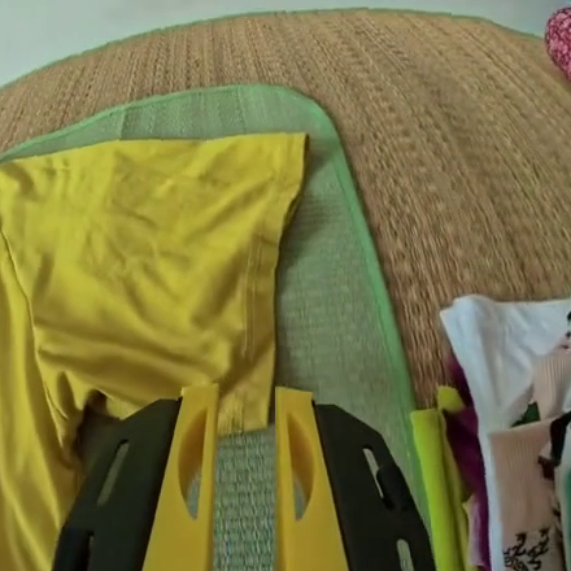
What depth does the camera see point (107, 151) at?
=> Roughly 41.7 cm.
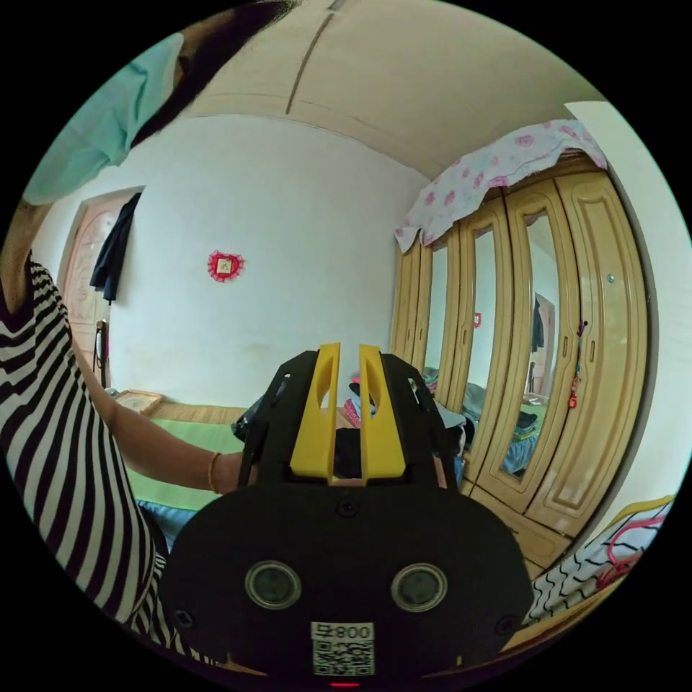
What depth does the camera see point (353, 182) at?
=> Roughly 199.8 cm.
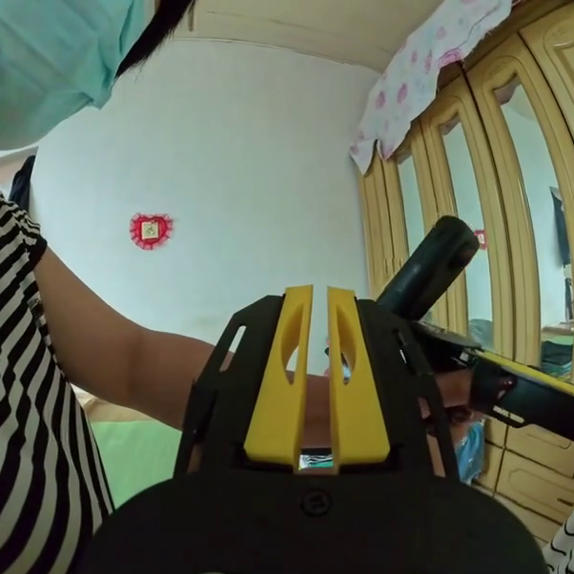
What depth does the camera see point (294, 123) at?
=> Roughly 239.0 cm.
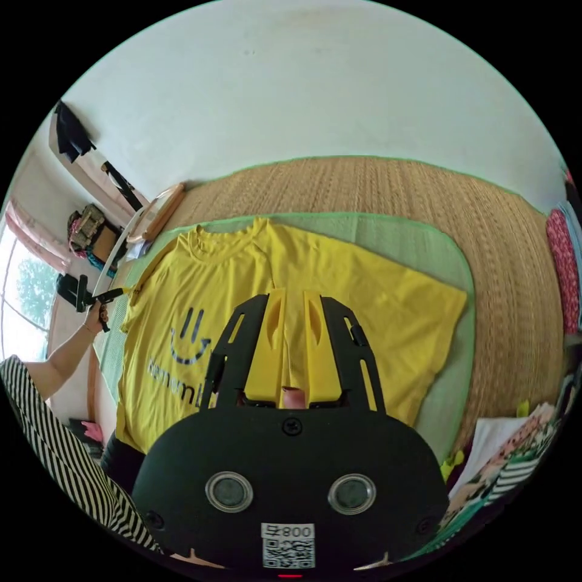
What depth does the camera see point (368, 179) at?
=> Roughly 37.9 cm.
